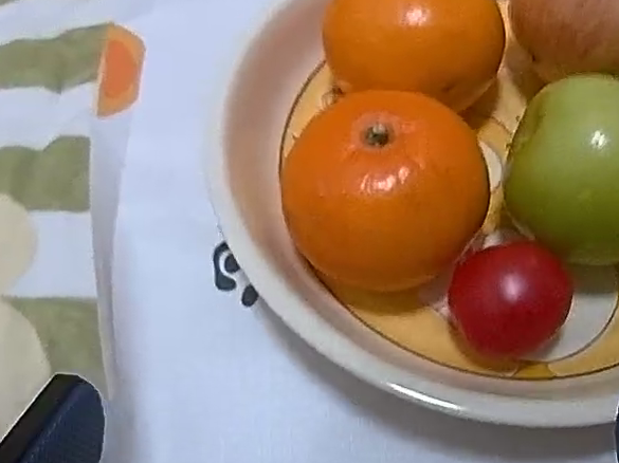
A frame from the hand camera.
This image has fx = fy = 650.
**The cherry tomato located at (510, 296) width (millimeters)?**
35 mm.

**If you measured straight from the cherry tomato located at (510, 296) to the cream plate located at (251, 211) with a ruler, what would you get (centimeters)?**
7.6 cm.

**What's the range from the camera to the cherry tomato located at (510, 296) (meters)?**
0.163 m.

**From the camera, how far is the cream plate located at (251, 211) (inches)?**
7.3 in.

